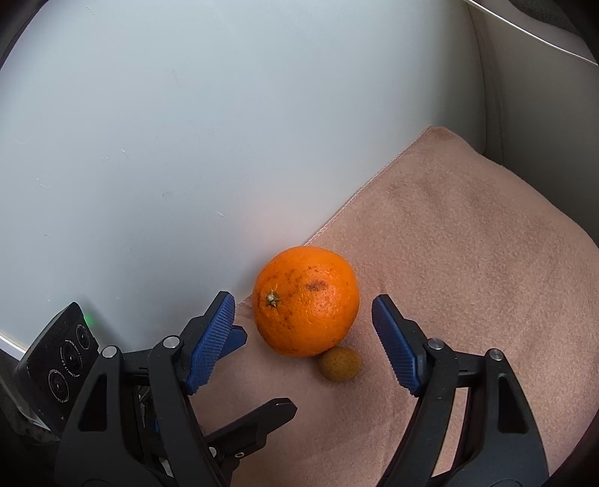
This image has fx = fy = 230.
the orange located at (304, 296) span across: 54mm
estimated 3D distance, the small brown fruit located at (340, 364) to the pink towel located at (475, 257): 92mm
camera depth of the orange located at (304, 296): 103mm
